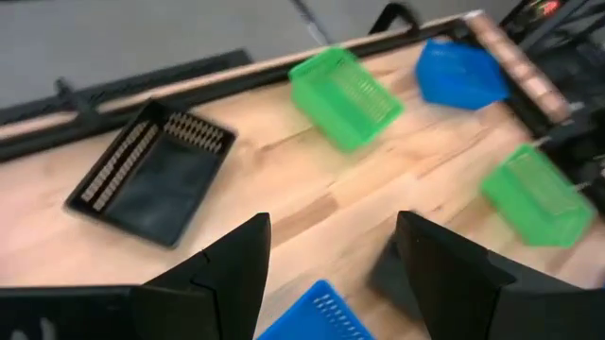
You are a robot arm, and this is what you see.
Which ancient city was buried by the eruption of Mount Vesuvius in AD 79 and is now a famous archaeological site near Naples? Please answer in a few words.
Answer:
The city of Pompeii
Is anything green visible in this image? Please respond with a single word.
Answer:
Yes
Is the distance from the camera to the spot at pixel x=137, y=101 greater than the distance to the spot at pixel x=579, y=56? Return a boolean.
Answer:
false
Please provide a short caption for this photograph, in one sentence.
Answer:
Colourful plastic baskets are scattered across a wooden table beneath a robotic gripper.
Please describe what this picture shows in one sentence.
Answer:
The picture shows green, blue and black plastic baskets on a light wooden surface, with the two black fingers of a gripper at the bottom edge.
